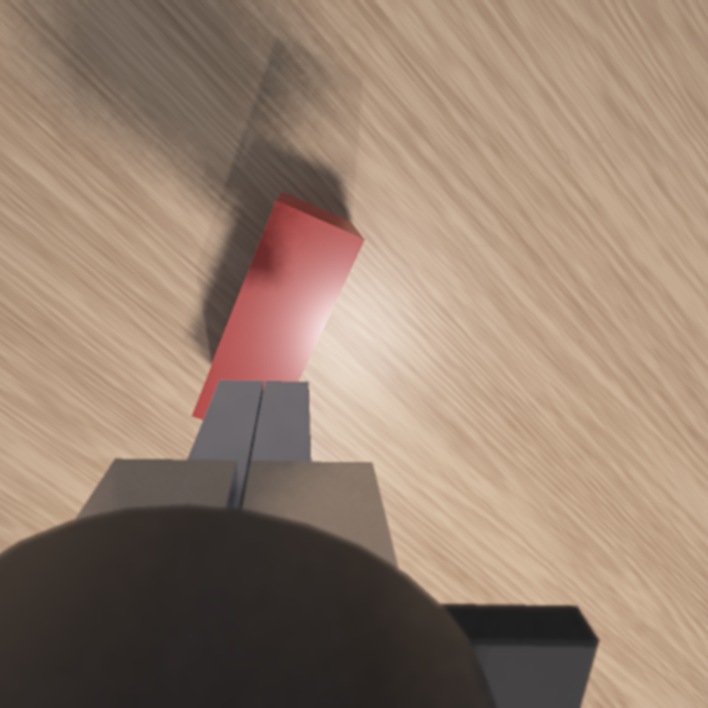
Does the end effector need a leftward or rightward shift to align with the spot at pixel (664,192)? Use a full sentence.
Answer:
Relative to the gripper, the spot at pixel (664,192) is on the right.
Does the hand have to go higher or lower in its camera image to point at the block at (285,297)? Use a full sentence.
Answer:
In the camera picture, the jaws need to travel toward the block at (285,297) by going up.
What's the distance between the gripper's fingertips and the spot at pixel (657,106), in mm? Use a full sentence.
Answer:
The gap between the jaw tips and the spot at pixel (657,106) is about 221 millimeters.
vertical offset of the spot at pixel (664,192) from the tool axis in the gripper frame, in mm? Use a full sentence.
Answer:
In the gripper frame, the vertical correction needed to align with the spot at pixel (664,192) is 53 millimeters up.
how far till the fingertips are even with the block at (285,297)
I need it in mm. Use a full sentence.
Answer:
The approach depth from the fingertips to the block at (285,297) is about 62 millimeters.
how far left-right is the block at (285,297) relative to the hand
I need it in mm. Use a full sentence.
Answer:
The left/right gap between the gripper fingers and the block at (285,297) measures 4 millimeters right.
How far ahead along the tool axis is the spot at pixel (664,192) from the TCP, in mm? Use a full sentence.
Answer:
To be level with the spot at pixel (664,192), the gripper must still advance 115 millimeters.
